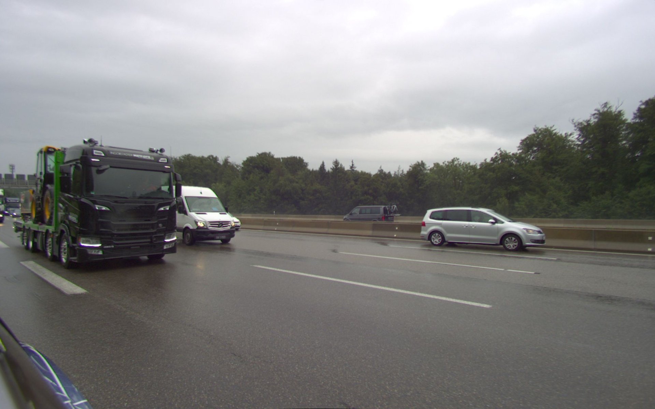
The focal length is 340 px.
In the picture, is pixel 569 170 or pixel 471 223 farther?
pixel 569 170

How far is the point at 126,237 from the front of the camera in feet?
29.1

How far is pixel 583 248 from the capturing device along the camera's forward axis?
44.7 ft

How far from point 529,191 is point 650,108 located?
21.7 metres

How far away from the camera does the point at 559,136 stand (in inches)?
2703

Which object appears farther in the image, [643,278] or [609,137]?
[609,137]

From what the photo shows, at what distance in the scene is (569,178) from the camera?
67067 millimetres

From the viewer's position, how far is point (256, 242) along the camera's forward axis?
1630 centimetres

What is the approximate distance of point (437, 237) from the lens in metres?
14.7

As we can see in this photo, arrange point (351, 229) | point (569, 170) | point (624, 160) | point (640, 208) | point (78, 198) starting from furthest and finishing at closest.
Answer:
point (569, 170)
point (624, 160)
point (640, 208)
point (351, 229)
point (78, 198)

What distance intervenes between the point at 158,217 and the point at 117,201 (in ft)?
3.76

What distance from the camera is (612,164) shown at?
2398 inches

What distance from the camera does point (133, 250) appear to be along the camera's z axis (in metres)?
8.95

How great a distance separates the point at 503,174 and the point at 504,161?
362 cm

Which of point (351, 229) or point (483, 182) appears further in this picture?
point (483, 182)

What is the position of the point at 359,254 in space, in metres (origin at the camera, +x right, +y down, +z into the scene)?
(1.24, 1.66, 11.28)

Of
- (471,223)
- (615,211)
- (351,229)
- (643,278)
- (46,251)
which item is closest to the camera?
(643,278)

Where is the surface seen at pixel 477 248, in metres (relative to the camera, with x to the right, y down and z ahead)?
(6.36, 1.79, 13.94)

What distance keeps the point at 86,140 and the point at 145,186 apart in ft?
6.98

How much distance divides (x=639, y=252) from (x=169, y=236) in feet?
53.7

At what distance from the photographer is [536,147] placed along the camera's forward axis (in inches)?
2922

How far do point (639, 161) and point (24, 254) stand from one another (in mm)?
76675

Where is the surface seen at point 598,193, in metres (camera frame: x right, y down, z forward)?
(47.31, -1.61, 58.34)
